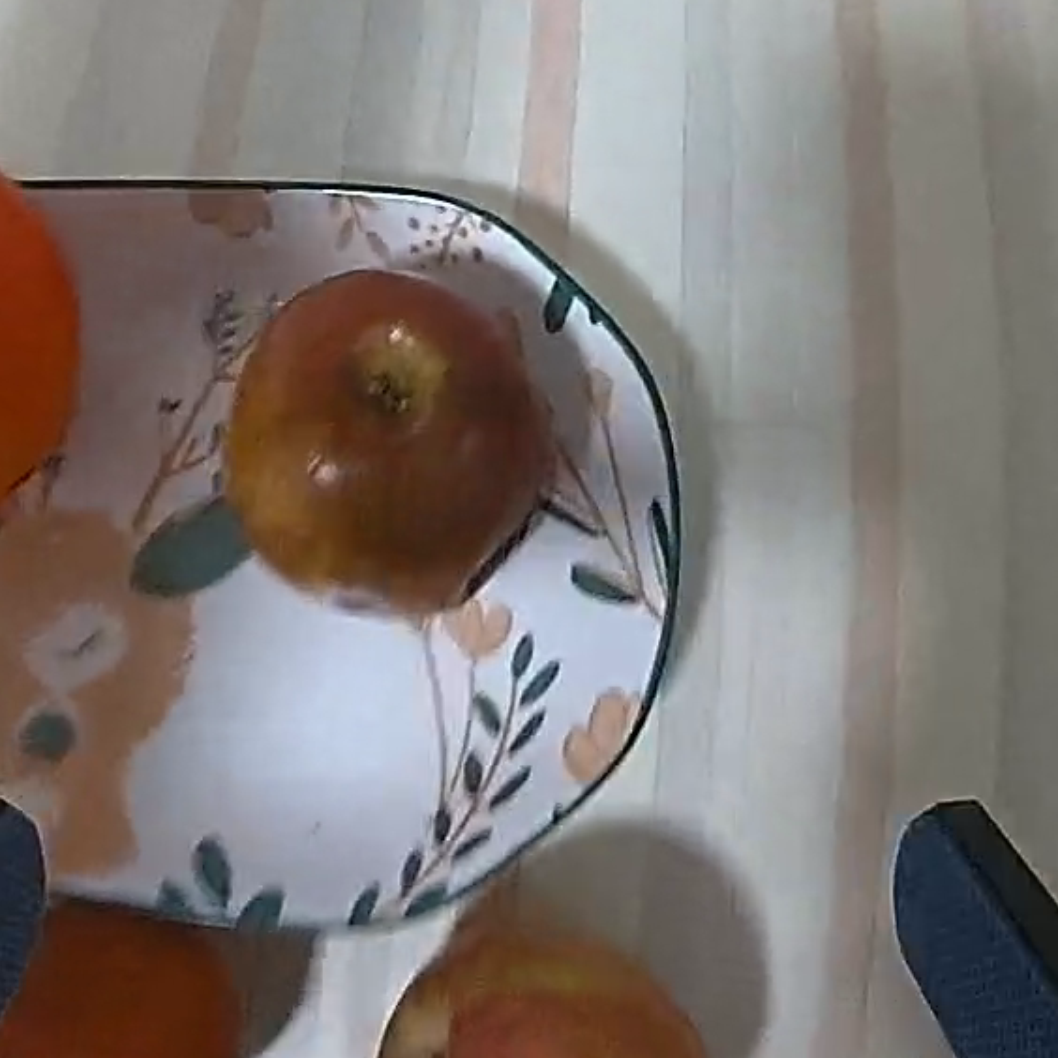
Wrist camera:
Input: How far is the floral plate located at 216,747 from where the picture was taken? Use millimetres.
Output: About 242 millimetres
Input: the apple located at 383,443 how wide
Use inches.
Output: About 2.3 inches
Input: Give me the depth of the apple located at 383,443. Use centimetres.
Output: About 19.8 centimetres
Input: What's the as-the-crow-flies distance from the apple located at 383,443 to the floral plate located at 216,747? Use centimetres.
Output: About 8.7 centimetres
